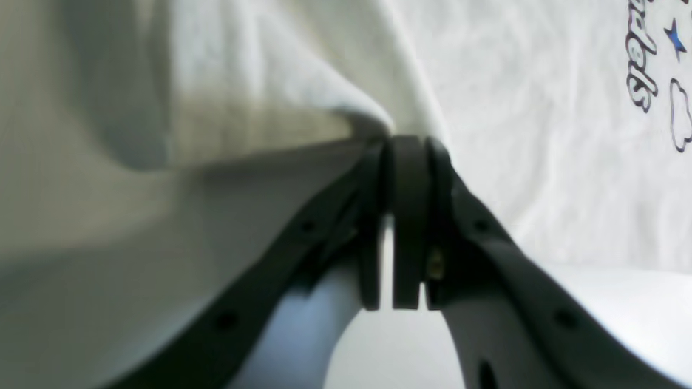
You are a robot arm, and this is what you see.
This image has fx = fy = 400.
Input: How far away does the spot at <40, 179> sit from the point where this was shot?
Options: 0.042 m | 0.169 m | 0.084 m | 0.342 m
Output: 0.084 m
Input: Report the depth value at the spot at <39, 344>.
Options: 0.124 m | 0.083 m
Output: 0.083 m
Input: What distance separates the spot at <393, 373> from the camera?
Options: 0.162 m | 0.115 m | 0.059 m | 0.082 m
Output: 0.115 m
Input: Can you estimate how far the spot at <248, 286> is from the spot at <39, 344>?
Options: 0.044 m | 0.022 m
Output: 0.044 m
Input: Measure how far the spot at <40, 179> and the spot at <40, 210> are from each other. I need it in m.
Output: 0.006 m.
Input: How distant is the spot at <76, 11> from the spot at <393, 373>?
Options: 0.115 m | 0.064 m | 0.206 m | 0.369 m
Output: 0.115 m
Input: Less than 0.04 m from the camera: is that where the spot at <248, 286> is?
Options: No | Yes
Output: No
